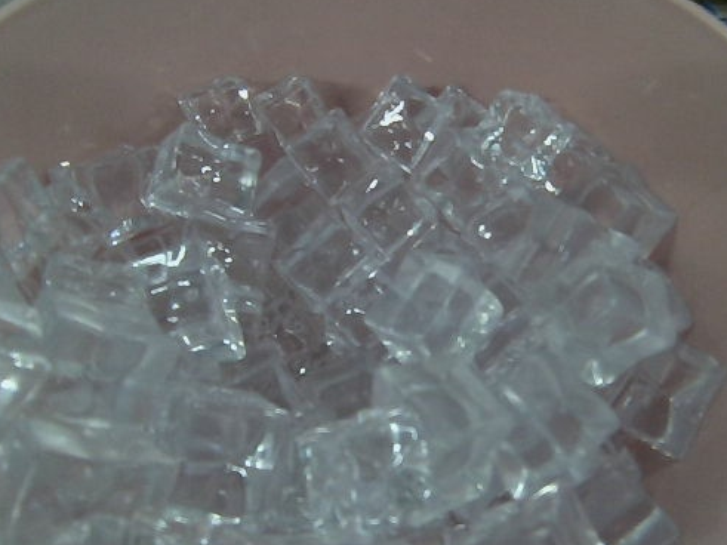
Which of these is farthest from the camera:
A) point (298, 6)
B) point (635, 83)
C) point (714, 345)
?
point (298, 6)

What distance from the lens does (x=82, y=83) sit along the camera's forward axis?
0.637ft

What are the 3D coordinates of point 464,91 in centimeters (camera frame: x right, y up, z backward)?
(3.3, 5.9, -22.6)

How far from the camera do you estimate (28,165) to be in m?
0.180

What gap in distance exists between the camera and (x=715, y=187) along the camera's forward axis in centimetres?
18.4

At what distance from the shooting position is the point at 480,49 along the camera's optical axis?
0.220m

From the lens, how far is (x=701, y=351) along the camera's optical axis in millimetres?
164

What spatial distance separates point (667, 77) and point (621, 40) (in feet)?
0.057

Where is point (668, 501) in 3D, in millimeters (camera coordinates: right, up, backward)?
(70, -52, -153)

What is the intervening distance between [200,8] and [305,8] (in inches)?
1.26

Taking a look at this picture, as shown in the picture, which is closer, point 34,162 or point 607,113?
point 34,162

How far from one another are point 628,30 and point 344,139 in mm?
87

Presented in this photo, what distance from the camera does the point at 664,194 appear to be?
0.199 metres

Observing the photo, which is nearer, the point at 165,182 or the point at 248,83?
the point at 165,182

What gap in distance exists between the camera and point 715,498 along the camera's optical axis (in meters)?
0.139

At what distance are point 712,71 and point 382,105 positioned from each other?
93 millimetres

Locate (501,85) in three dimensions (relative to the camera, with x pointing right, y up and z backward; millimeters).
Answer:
(44, 60, -221)

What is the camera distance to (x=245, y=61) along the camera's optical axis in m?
0.224

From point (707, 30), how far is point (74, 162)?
17.2 centimetres

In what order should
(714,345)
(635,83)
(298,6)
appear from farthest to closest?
(298,6), (635,83), (714,345)

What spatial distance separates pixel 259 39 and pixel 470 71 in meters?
0.068

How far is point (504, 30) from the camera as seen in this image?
0.214 metres
